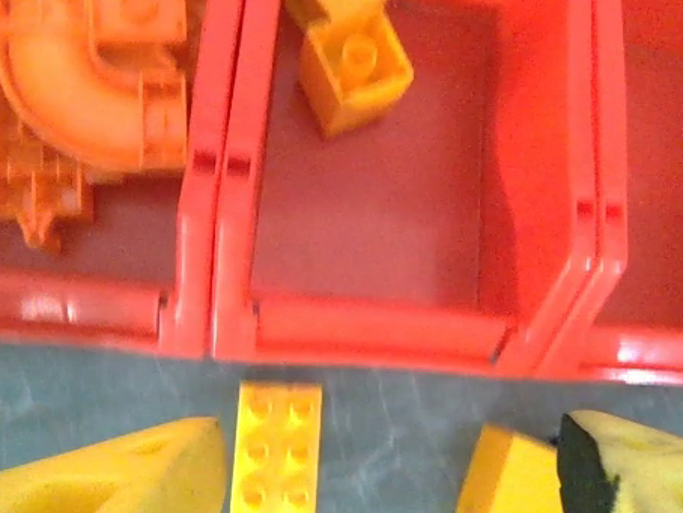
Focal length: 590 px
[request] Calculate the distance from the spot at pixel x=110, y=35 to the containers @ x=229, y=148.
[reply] My estimate is 71 millimetres.
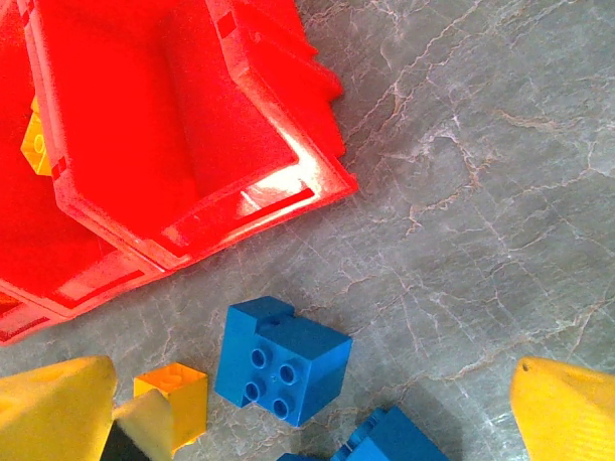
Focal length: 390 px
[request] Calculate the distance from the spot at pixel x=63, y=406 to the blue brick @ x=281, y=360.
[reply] My estimate is 104 millimetres.
